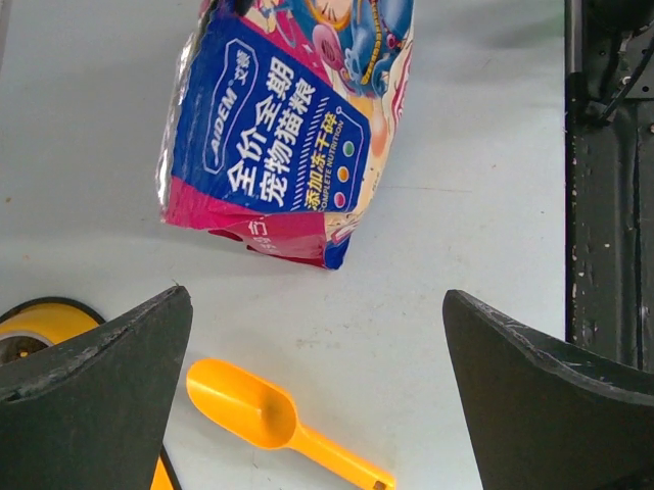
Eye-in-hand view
Q1. How much approach distance remains between the fingertips and the scoop handle?
[A] 14.9 centimeters
[B] 7.7 centimeters
[C] 4.0 centimeters
A1. [C]

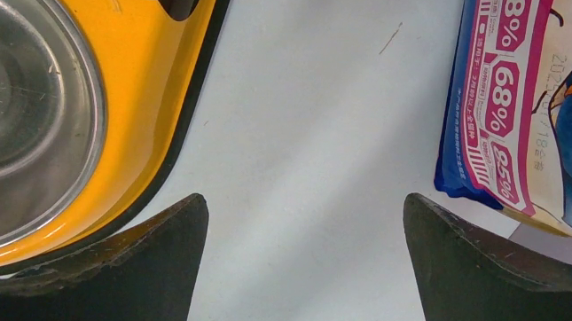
Q2. How much approach distance remains between the fingertips and the steel bowl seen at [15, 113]?
[A] 9.5 centimeters
[B] 5.4 centimeters
A2. [B]

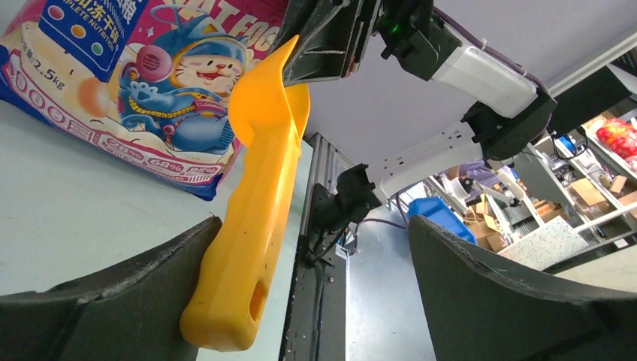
Q3. How much approach distance remains between the fingertips and the scoop?
[A] 11.5 centimeters
[B] 54.4 centimeters
[C] 5.3 centimeters
[D] 25.0 centimeters
A3. [C]

